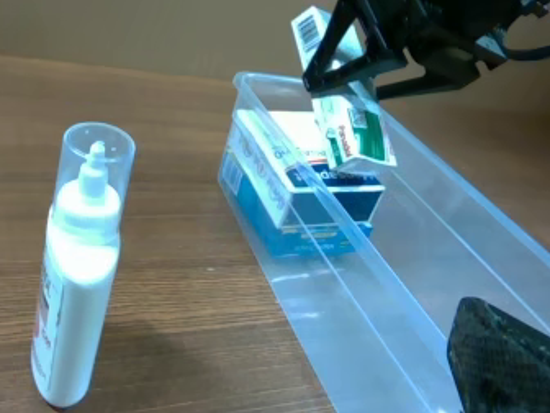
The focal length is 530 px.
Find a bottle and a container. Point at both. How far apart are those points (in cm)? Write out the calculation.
Bottle: at (82, 246), depth ≈ 21.5 cm
Container: at (369, 299), depth ≈ 27.2 cm
Gap in the image plane ≈ 14.0 cm
Depth gap = 27.2 − 21.5 = 5.7 cm
Straight-line distance = √(gap in the image plane² + depth gap²) = √(14.0² + 5.7²) = 15.1 cm
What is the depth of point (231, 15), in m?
0.641
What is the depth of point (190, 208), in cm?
43.1
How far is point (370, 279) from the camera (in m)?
0.271
